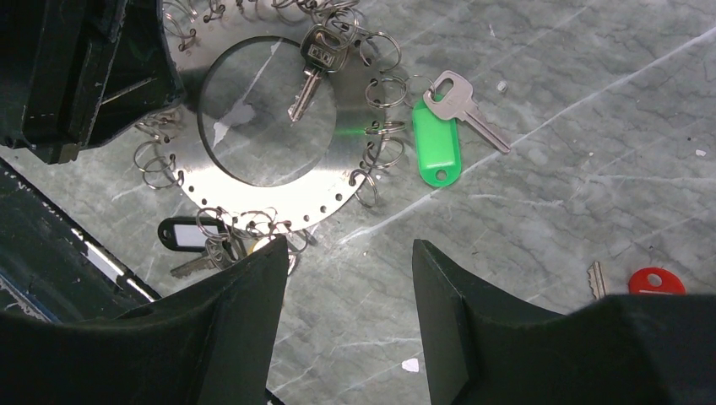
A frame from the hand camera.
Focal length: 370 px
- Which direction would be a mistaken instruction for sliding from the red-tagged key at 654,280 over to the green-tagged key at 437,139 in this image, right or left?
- right
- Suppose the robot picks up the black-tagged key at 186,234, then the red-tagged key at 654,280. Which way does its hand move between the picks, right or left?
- right
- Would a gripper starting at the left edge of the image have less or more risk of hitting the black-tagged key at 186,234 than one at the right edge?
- more
